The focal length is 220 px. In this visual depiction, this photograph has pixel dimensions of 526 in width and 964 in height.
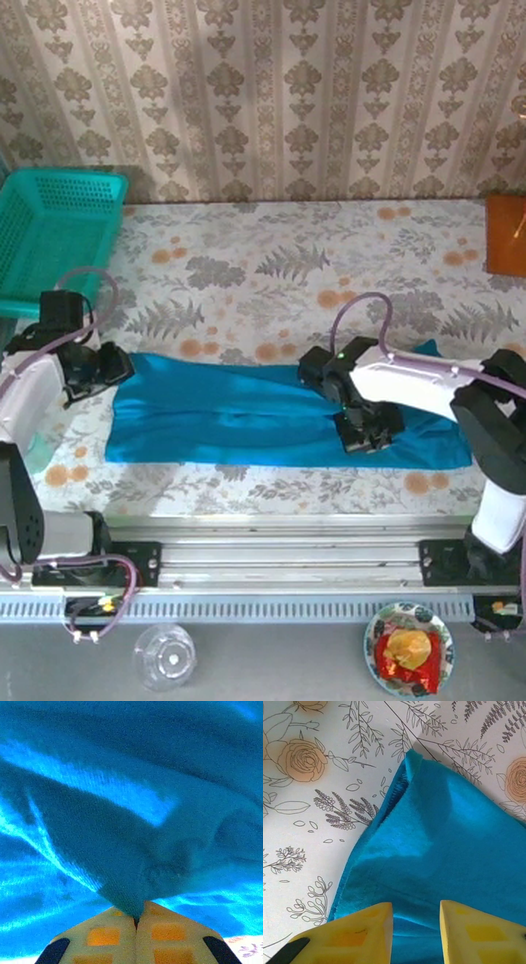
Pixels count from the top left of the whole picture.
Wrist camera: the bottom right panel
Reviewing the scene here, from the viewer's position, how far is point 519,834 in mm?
168

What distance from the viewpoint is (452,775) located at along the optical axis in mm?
146

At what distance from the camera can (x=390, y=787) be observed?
156 mm

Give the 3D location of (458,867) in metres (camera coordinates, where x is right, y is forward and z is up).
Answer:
(0.051, 0.169, -0.027)

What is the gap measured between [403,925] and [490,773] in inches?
5.43

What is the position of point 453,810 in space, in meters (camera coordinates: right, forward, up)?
(0.043, 0.156, 0.016)

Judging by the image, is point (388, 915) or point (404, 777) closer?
point (388, 915)

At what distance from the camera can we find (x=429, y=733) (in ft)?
0.523

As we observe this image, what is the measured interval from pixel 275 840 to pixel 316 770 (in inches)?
2.07

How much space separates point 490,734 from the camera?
170mm

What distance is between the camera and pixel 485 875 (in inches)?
6.90

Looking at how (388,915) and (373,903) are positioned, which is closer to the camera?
(388,915)

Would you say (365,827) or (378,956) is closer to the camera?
(378,956)

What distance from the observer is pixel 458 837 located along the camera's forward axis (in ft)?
0.538

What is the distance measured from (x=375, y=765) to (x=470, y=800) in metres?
0.072

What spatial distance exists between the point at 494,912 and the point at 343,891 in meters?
0.127

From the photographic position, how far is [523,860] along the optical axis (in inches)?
6.98
